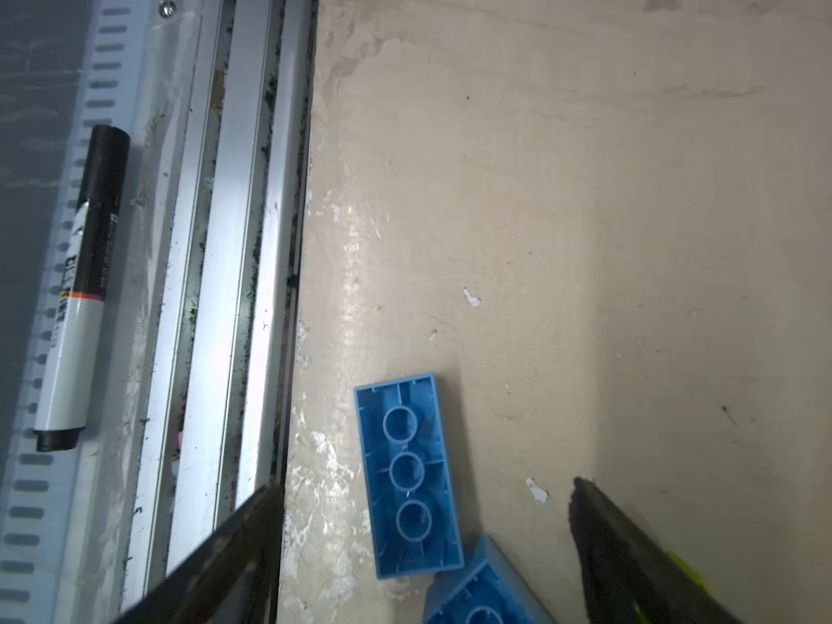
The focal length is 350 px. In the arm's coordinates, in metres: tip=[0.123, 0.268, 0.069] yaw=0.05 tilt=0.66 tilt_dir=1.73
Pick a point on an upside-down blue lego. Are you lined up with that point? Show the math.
Upside-down blue lego: pixel (407, 475)
Where the gripper would land if it went straight down: (431, 468)
Offset right in the picture ≈ -0.009 m
Offset up in the picture ≈ -0.003 m
Picture right, in the arm's axes = (cos(yaw), sin(yaw)) = (cos(0.05), sin(0.05)) = (0.999, 0.050)
Picture up, in the arm's axes = (-sin(yaw), cos(yaw)) = (-0.050, 0.999)
Move = offset right × picture right + offset up × picture up = -0.009 × (0.999, 0.050) + (-0.003) × (-0.050, 0.999) = (-0.009, -0.003) m
New position = tip + move = (0.123, 0.268) + (-0.009, -0.003) = (0.114, 0.265) m
Distance to move = √((-0.009)² + (-0.003)²) = 0.009 m
Lined up (within 0.02 m)? 0.009 < 0.02, so yes
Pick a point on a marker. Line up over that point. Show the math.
Marker: pixel (81, 291)
Where the gripper would land if it went straight down: (431, 468)
Offset right in the picture ≈ -0.162 m
Offset up in the picture ≈ 0.068 m
Picture right, in the arm's axes = (cos(yaw), sin(yaw)) = (cos(0.05), sin(0.05)) = (0.999, 0.050)
Picture up, in the arm's axes = (-sin(yaw), cos(yaw)) = (-0.050, 0.999)
Move = offset right × picture right + offset up × picture up = -0.162 × (0.999, 0.050) + 0.068 × (-0.050, 0.999) = (-0.165, 0.060) m
New position = tip + move = (0.123, 0.268) + (-0.165, 0.060) = (-0.042, 0.328) m
Distance to move = √((-0.165)² + 0.060²) = 0.176 m
Lined up before moving (within 0.02 m)? 0.176 ≥ 0.02, so no
